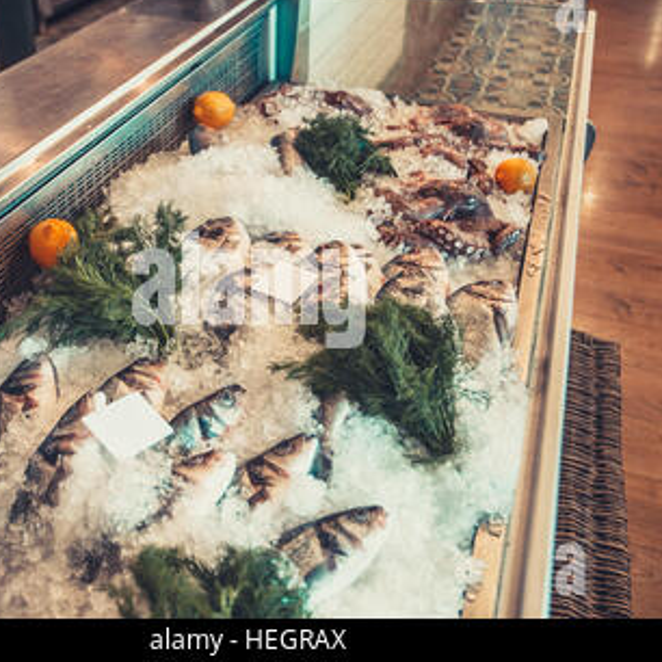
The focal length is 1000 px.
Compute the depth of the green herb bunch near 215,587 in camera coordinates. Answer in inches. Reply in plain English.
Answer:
The range from the camera to the green herb bunch near 215,587 is 41.8 in.
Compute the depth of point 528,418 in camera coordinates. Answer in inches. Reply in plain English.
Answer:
The range from the camera to point 528,418 is 48.1 in.
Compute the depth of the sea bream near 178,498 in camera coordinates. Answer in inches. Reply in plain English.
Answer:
The range from the camera to the sea bream near 178,498 is 46.2 in.
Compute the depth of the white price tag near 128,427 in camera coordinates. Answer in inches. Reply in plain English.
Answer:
The range from the camera to the white price tag near 128,427 is 48.7 in.
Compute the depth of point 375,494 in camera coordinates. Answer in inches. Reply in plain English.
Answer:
The range from the camera to point 375,494 is 47.6 in.
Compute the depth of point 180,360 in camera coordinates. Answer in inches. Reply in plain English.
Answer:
The range from the camera to point 180,360 is 54.6 in.
